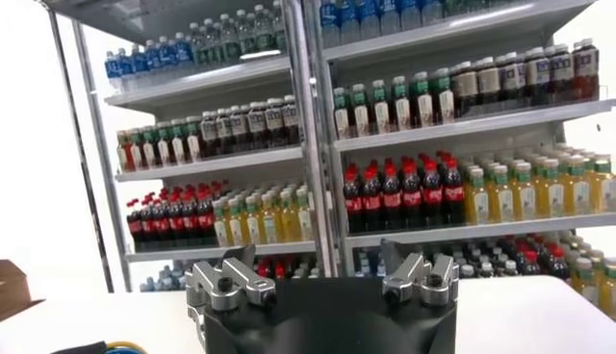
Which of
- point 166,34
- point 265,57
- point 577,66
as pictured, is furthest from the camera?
point 166,34

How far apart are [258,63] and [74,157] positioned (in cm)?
184.9

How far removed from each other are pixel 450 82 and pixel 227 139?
879mm

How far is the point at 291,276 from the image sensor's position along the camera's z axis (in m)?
1.310

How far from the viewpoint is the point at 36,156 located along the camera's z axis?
2363 millimetres

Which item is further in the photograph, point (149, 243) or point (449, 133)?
point (149, 243)

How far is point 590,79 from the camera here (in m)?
1.006

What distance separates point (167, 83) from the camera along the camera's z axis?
1.367 metres

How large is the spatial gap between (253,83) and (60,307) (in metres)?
1.055

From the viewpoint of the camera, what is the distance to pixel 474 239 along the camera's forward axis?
4.342ft

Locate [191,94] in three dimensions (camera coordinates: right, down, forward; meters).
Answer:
(-0.573, -0.410, 1.515)

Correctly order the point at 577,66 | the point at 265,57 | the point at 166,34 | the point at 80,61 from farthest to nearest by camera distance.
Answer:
the point at 80,61
the point at 166,34
the point at 265,57
the point at 577,66

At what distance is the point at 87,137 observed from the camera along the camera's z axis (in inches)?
86.89

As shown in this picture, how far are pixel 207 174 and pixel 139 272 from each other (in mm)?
1136

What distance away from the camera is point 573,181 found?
1015 millimetres

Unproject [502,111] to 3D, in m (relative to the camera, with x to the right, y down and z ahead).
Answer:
(0.657, -0.239, 1.088)

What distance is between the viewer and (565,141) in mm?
1300

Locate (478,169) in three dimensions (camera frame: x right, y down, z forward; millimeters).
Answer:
(573, -38, 1088)

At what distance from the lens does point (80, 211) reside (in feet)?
7.601

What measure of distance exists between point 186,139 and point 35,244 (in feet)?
6.761

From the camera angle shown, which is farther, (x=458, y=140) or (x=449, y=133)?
(x=458, y=140)

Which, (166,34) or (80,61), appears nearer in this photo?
(166,34)

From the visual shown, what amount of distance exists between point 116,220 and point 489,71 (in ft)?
7.709
